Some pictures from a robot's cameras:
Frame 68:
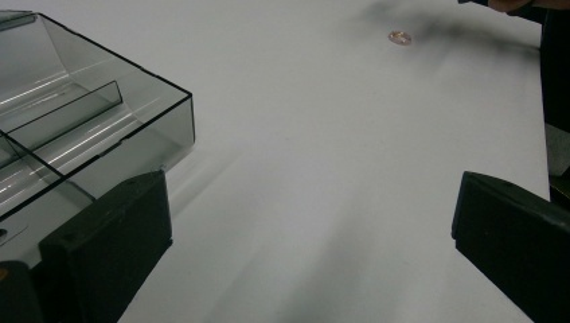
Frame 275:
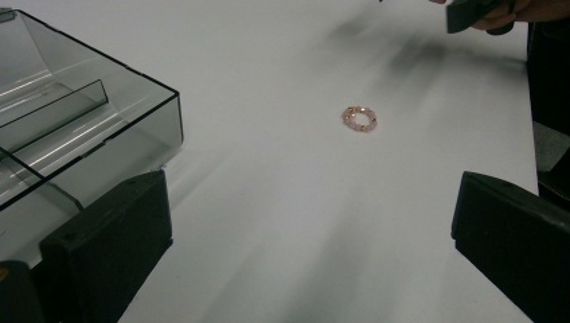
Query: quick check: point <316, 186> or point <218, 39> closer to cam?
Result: point <316, 186>
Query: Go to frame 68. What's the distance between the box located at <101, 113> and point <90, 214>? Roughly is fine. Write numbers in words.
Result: fifteen centimetres
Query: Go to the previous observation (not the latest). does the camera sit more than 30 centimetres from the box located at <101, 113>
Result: no
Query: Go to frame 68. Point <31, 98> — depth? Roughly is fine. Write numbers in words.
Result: nineteen centimetres
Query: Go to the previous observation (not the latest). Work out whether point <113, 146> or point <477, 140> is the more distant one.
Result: point <477, 140>
